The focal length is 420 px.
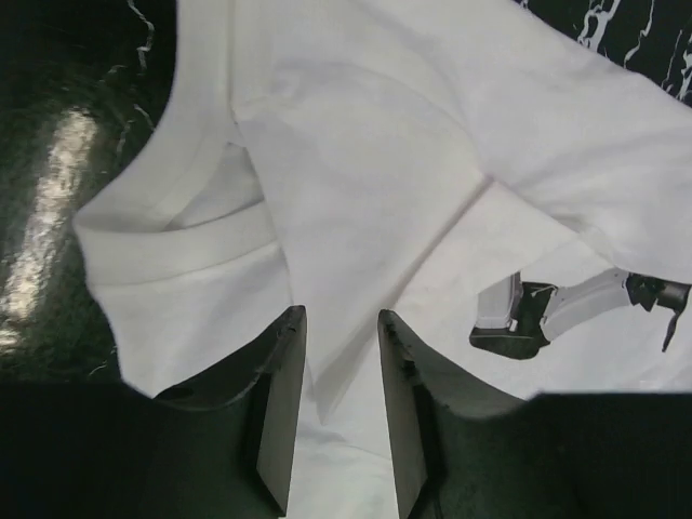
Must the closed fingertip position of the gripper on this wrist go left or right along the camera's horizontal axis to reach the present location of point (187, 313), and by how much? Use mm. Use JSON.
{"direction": "left", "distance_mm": 81}

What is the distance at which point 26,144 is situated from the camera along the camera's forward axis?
17.1 cm

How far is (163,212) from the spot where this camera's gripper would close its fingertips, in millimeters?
108

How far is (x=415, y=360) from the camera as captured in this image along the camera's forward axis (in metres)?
0.094

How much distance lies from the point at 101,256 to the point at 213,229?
5.2cm

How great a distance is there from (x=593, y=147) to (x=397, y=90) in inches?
6.00

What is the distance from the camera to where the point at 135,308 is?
0.678 ft

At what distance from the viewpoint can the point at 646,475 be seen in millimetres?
30

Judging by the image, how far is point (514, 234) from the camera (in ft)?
0.913

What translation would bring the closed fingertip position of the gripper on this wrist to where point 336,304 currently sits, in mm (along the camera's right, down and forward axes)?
(-4, 5, 100)

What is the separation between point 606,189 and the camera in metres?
0.299

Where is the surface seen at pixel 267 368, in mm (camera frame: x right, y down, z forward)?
(-17, 22, 88)

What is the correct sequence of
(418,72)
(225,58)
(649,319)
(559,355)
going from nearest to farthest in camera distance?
(225,58) < (418,72) < (559,355) < (649,319)

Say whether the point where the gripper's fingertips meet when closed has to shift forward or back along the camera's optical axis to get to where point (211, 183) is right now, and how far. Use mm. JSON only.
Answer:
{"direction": "forward", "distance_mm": 54}

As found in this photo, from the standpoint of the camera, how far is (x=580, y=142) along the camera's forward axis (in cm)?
27.5

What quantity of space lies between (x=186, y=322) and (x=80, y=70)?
0.402 feet

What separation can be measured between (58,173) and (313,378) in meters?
0.170

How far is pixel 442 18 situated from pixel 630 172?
0.622 ft

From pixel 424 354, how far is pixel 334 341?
16.2 cm

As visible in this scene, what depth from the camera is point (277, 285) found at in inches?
9.13

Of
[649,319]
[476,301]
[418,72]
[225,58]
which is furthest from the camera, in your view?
[649,319]

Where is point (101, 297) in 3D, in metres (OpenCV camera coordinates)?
(-0.117, 0.016, 0.199)

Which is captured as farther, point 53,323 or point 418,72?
point 418,72

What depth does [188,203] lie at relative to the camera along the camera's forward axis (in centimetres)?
20.2

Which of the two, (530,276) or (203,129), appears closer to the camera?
(203,129)

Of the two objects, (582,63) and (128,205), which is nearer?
(128,205)

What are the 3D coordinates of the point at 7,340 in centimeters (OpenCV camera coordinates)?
(-15.5, 3.5, 18.9)
